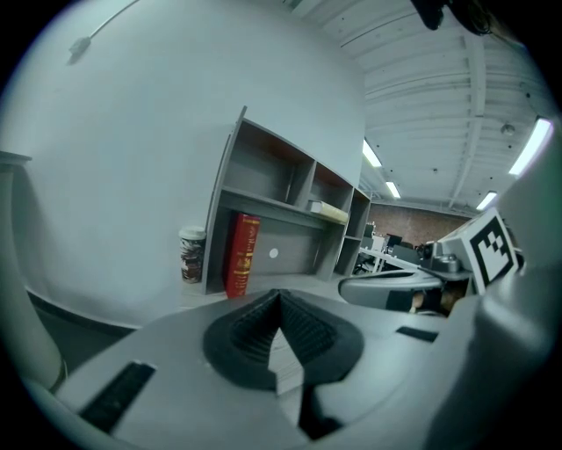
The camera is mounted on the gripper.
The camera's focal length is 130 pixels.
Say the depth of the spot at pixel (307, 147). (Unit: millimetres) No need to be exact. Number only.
568

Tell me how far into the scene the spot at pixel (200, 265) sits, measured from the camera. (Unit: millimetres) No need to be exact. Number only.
377

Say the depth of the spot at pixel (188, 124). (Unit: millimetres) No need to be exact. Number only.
307

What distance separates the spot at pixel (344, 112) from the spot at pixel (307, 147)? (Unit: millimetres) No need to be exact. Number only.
479

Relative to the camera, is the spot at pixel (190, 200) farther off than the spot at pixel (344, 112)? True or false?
False

